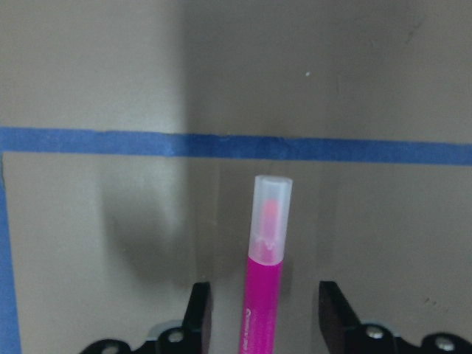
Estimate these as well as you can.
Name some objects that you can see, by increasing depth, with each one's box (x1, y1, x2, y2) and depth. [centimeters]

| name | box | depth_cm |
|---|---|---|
| blue tape | [0, 128, 472, 165] | 14.2 |
| pink marker | [240, 176, 292, 354] | 14.9 |
| blue tape | [0, 178, 21, 354] | 15.8 |

